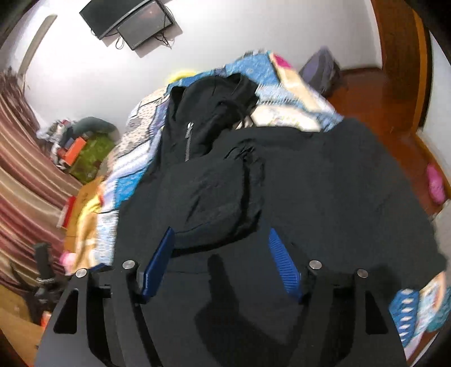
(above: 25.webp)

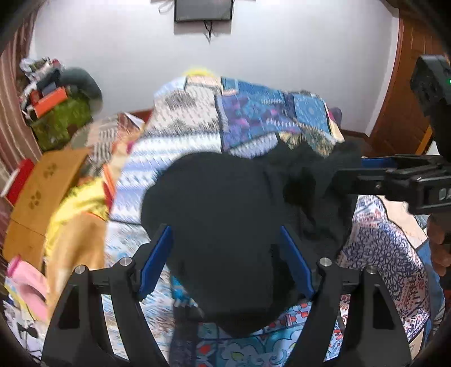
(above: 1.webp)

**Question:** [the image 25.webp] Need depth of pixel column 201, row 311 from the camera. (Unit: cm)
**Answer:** About 12.1 cm.

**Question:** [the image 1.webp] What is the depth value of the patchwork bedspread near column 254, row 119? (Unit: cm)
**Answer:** Somewhere near 40.0 cm.

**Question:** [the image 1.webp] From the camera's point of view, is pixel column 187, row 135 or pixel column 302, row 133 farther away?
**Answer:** My answer is pixel column 187, row 135.

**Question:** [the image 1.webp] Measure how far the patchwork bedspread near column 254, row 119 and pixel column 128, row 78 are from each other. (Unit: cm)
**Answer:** About 125.4 cm apart.

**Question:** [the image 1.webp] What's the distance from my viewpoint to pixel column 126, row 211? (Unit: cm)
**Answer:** Close to 26.6 cm.

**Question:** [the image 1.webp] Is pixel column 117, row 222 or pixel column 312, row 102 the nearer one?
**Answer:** Pixel column 117, row 222 is closer.

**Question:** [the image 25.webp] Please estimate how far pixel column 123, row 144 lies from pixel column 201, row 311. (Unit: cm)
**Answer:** Roughly 66.1 cm.

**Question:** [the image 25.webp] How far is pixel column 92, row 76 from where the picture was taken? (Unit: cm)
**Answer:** Roughly 103.5 cm from the viewpoint.

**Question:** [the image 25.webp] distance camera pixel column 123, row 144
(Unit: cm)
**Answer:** Its depth is about 59.9 cm.

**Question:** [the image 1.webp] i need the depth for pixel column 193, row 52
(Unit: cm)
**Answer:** 100.2 cm from the camera.

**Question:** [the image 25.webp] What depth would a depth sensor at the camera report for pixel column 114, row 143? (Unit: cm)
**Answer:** Maybe 167.0 cm.

